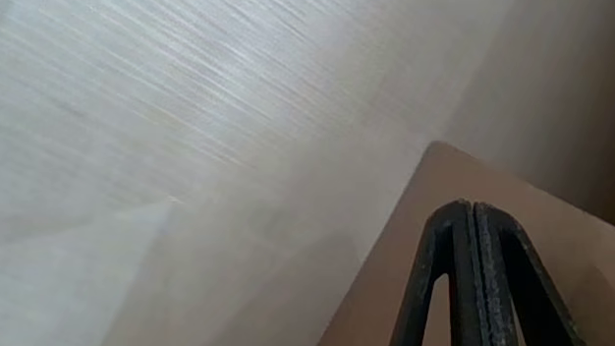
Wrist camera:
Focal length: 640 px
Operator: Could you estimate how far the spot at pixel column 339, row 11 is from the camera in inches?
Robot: Approximately 8 inches
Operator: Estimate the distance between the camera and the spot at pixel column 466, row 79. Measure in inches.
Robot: Approximately 9 inches
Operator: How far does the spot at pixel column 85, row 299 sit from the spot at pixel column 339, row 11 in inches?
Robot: Approximately 5 inches
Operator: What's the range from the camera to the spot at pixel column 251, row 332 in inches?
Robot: Approximately 9 inches
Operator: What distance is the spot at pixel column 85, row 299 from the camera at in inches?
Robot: Approximately 8 inches
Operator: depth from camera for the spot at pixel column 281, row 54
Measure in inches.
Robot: Approximately 8 inches
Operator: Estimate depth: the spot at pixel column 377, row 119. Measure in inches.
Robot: Approximately 9 inches
